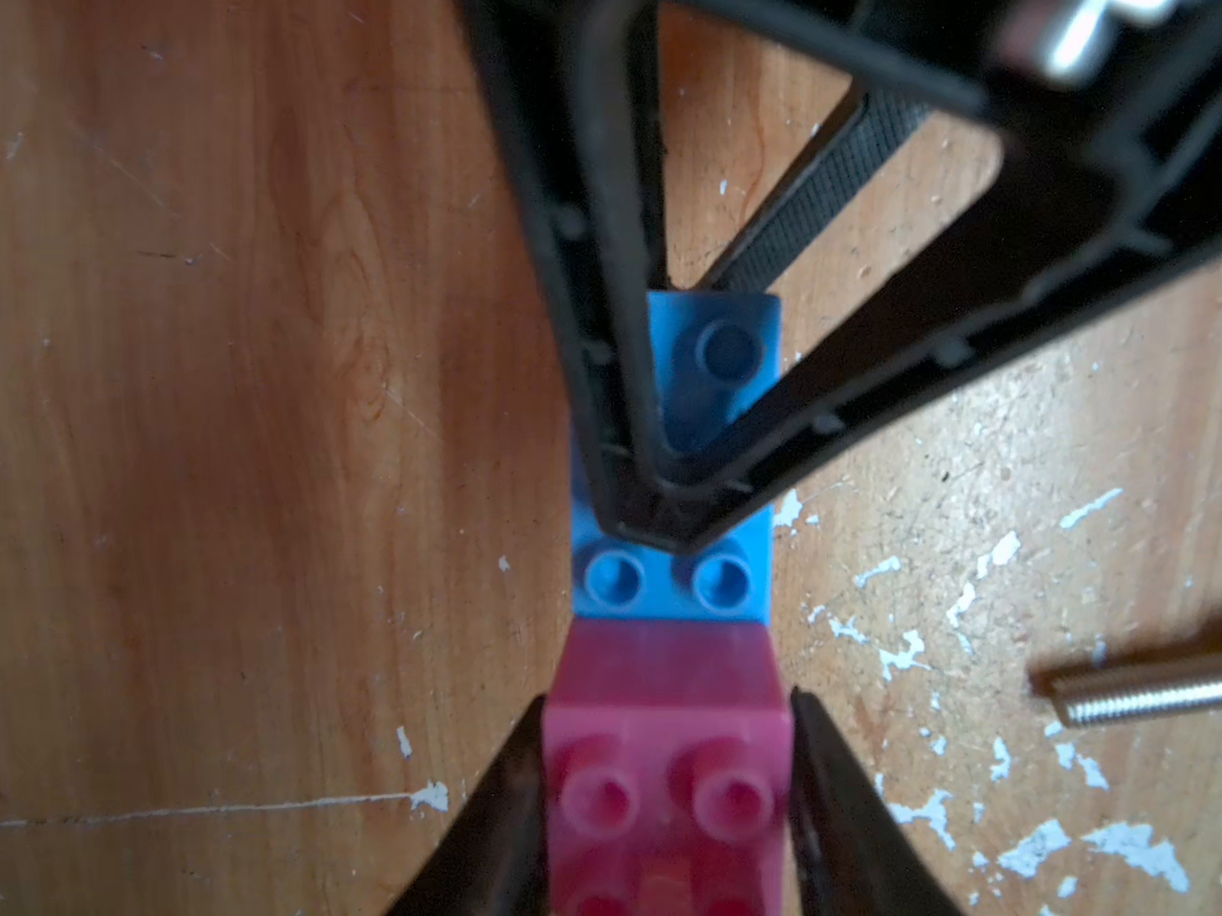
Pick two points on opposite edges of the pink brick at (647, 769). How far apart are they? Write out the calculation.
Actual size: about 3.1 cm
Opposite edges: (546, 769), (789, 769)
Size in pixels = 789 - 546 = 243 px
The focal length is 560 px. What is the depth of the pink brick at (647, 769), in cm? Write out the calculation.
Distance from the camera = focal length * actual size / size in pixels = 560 * 3.1 / 243 = 7.1 cm
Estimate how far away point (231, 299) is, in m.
0.163
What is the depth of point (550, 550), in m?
0.171
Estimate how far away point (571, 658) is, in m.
0.080
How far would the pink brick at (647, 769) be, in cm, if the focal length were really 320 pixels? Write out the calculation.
Distance from the camera = focal length * actual size / size in pixels = 320 * 3.1 / 243 = 4.1 cm
